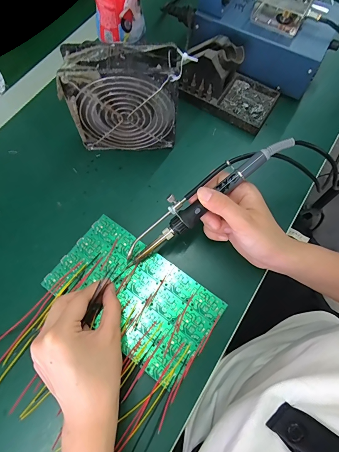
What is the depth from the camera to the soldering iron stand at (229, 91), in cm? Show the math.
Opposite edges: (188, 50), (278, 97)
Actual size across the view ≈ 13.8 cm
Size in the image = sqrt((278 - 188)^2 + (97 - 50)^2) = 102 px
Focal length ≈ 280 px
Depth = focal length * actual size / size in the image = 280 * 13.8 / 102 = 37.9 cm
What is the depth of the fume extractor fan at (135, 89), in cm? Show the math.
Opposite edges: (62, 62), (197, 62)
Actual size across the view ≈ 15.8 cm
Size in the image = 197 - 62 = 135 px
Depth = focal length * actual size / size in the image = 280 * 15.8 / 135 = 32.8 cm
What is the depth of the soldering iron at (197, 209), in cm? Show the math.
Opposite edges: (130, 265), (288, 138)
Actual size across the view ≈ 21.1 cm
Size in the image = sqrt((288 - 130)^2 + (265 - 138)^2) = 203 px
Depth = focal length * actual size / size in the image = 280 * 21.1 / 203 = 29.1 cm
